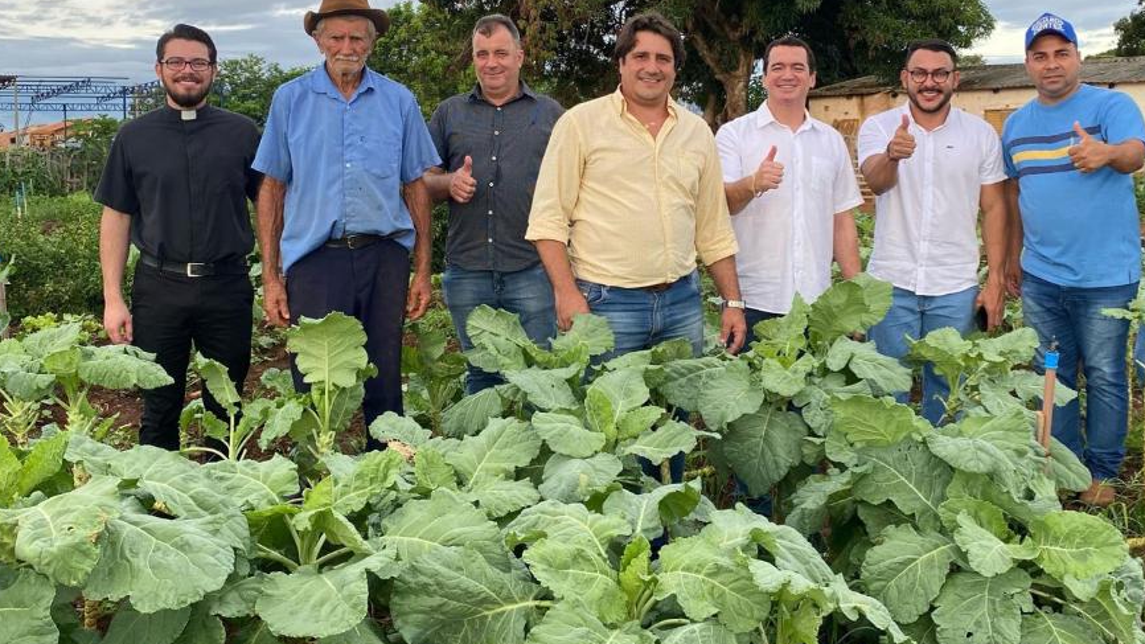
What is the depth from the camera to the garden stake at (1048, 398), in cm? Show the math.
Edge pixels: (1054, 344), (1045, 451)
Real size across the view ≈ 29.9 cm
Size in pixels = √((1054 − 1045)² + (451 − 344)²) = 107 px
Focal length ≈ 1120 px
Depth = focal length × real size ÷ size in pixels = 1120 × 29.9 ÷ 107 = 313.0 cm
